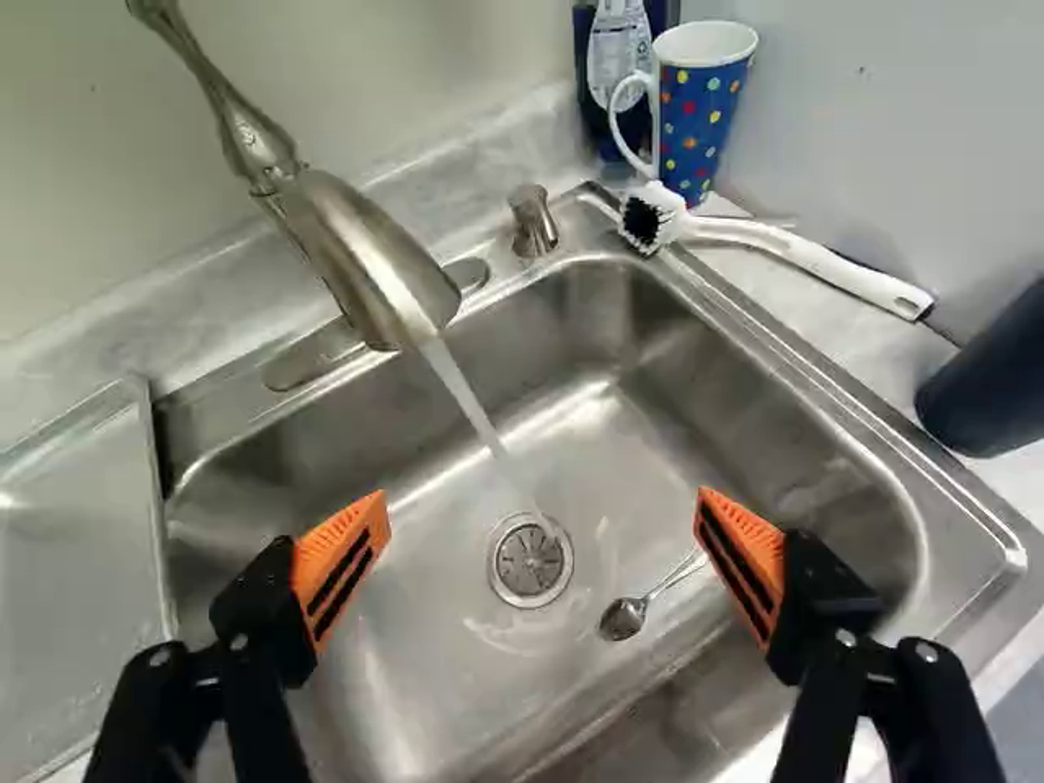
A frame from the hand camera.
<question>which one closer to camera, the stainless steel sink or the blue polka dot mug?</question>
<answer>blue polka dot mug</answer>
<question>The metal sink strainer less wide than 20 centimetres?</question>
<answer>Yes</answer>
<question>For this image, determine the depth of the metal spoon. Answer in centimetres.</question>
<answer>44.2</answer>
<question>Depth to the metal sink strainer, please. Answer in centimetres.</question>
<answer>49.6</answer>
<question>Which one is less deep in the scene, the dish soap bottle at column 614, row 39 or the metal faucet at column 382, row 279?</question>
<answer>metal faucet</answer>
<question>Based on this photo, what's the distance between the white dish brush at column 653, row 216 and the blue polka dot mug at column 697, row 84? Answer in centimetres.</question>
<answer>10.7</answer>
